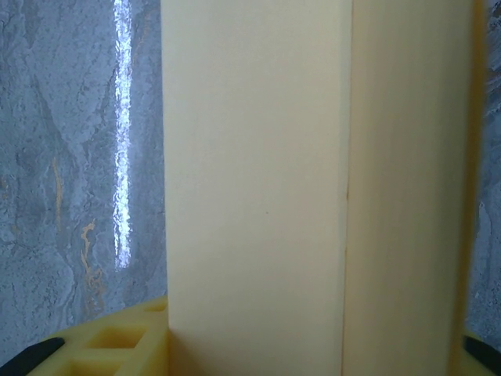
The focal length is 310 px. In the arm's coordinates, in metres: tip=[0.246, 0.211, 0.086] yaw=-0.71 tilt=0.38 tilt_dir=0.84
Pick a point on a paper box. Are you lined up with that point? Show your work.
Paper box: at (258, 180)
Where the gripper would land: (255, 304)
Error right in the picture ≈ 0.001 m
Error up in the picture ≈ 0.039 m
Picture right, in the arm's axes = (cos(yaw), sin(yaw)) = (cos(-0.71), sin(-0.71)) = (0.758, -0.652)
Picture up, in the arm's axes = (-sin(yaw), cos(yaw)) = (0.652, 0.758)
Move = error right × picture right + error up × picture up = 0.001 × (0.758, -0.652) + 0.039 × (0.652, 0.758) = (0.026, 0.029) m
Goal = tip + move = (0.246, 0.211) + (0.026, 0.029) = (0.272, 0.240) m
Length of the move = √(0.026² + 0.029²) = 0.039 m
Lined up (within 0.02 m)? 0.039 ≥ 0.02, so no
